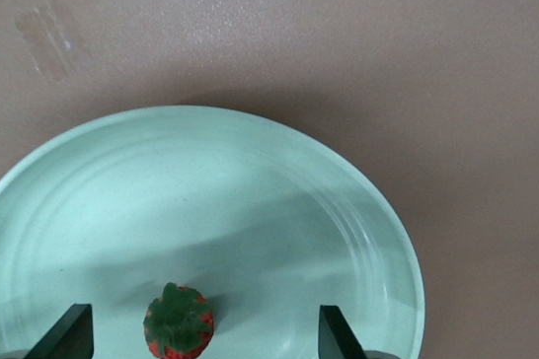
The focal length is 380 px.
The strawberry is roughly 29 mm across.
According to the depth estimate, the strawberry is 157 mm from the camera.
